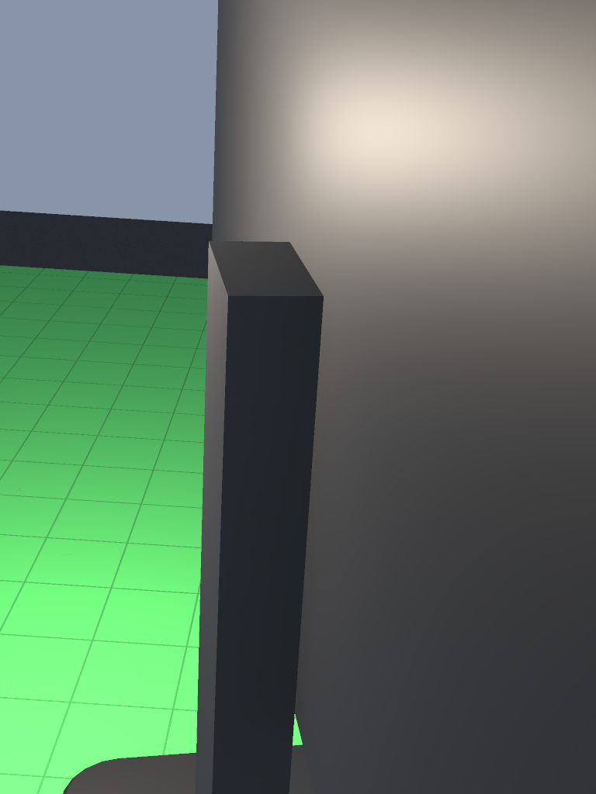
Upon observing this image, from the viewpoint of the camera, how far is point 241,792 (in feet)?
1.09

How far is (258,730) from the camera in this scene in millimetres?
324

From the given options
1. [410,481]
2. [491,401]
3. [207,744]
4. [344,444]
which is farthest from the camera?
[207,744]

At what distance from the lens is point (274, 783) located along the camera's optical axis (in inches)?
13.14

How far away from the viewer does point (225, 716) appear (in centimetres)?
32.0

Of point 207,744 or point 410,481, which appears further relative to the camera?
point 207,744

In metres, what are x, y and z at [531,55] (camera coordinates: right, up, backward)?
(0.031, 0.046, -0.140)

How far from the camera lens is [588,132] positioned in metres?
0.12

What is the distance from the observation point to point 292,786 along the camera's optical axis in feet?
1.57

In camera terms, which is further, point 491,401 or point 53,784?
point 53,784

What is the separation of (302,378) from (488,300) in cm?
12.5

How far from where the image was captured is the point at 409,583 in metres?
0.20

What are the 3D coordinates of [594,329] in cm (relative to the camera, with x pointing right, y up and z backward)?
(3.5, 0.8, -12.3)

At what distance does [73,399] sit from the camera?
2.939 ft

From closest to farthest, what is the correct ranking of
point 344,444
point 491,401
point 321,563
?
point 491,401, point 344,444, point 321,563

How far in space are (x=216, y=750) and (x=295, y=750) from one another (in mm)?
188

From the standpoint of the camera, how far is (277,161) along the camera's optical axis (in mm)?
352

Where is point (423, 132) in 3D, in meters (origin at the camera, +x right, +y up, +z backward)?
(0.023, 0.048, -0.189)

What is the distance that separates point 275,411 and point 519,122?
0.15m

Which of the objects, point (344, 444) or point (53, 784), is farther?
point (53, 784)

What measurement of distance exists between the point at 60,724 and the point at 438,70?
0.43 meters

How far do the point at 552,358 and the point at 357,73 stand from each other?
0.411 feet
